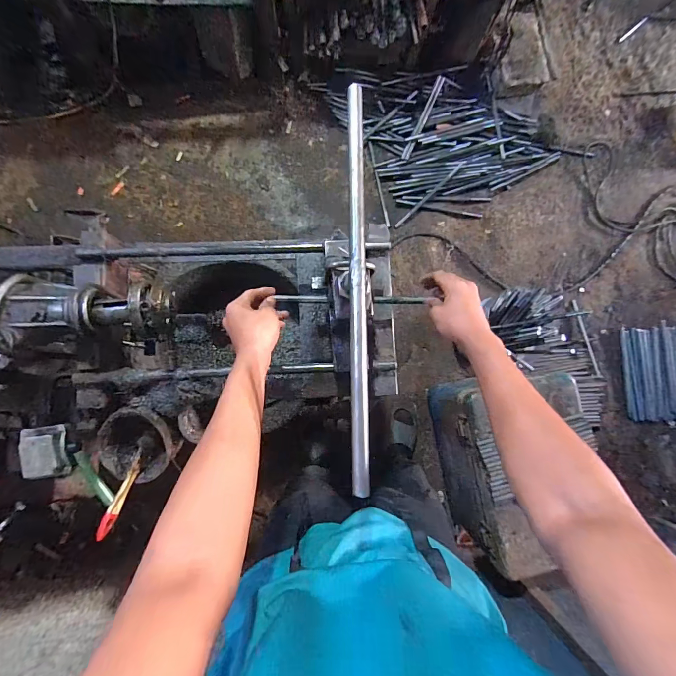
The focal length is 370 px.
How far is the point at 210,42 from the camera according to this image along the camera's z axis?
125.2 centimetres

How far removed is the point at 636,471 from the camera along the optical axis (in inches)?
52.87

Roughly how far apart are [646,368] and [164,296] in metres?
1.627

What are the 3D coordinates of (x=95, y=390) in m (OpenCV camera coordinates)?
(-0.397, 0.086, 0.602)

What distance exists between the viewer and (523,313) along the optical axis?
112.7 centimetres

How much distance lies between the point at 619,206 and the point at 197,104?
5.430 feet

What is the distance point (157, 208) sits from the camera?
51.89 inches

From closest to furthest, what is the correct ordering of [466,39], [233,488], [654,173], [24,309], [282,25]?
[233,488], [24,309], [282,25], [466,39], [654,173]

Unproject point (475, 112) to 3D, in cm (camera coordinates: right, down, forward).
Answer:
(52.6, -86.4, 140.8)

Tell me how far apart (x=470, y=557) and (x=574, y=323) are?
3.004ft

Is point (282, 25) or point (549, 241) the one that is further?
point (549, 241)

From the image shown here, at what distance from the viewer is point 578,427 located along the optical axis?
931 millimetres

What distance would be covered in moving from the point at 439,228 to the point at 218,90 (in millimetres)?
956

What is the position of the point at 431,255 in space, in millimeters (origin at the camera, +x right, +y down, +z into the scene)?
(351, -310, 1380)

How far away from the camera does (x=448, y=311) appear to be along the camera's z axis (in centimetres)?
50.7

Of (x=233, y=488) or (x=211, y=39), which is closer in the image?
(x=233, y=488)

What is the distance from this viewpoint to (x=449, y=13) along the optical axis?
125.4cm

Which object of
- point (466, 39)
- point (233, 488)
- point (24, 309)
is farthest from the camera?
point (466, 39)

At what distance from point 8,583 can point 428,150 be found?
2087mm

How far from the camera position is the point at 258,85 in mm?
1315

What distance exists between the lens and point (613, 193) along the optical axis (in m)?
1.444

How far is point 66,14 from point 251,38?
1.869 feet
